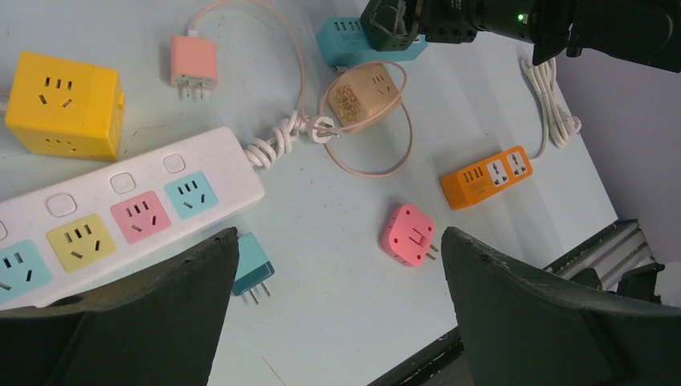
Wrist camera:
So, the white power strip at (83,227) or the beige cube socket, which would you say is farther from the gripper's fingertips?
the beige cube socket

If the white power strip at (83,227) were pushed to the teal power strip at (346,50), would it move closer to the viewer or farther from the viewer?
farther

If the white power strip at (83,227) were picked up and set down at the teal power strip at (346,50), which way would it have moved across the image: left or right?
right

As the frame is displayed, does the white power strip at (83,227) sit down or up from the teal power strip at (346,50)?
down

